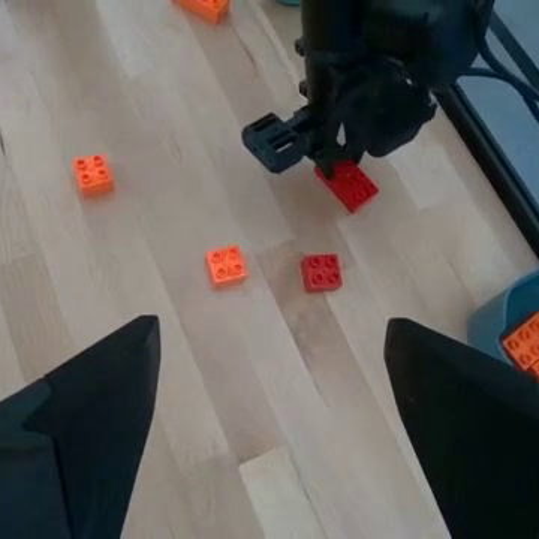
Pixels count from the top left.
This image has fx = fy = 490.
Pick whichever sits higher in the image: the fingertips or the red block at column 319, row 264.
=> the red block at column 319, row 264
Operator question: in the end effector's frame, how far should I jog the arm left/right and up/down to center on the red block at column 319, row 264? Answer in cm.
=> right 7.9, down 10.5
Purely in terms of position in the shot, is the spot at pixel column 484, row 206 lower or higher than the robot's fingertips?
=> higher
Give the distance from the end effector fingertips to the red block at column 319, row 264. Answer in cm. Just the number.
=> 36.3
